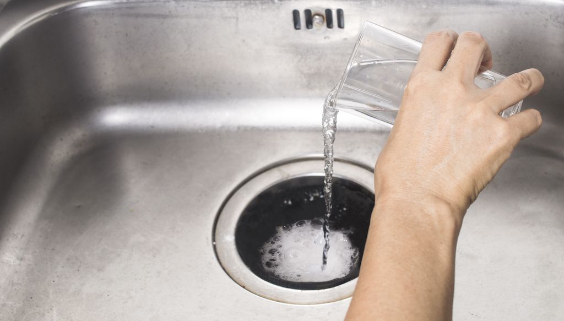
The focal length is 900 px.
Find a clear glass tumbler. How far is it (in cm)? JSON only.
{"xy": [386, 75], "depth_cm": 55.4}
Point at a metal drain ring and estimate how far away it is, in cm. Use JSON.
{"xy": [253, 191], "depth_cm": 65.3}
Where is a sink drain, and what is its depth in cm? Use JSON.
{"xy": [295, 233], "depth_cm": 63.4}
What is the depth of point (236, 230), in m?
0.625
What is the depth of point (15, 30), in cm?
64.4
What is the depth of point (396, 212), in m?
0.450
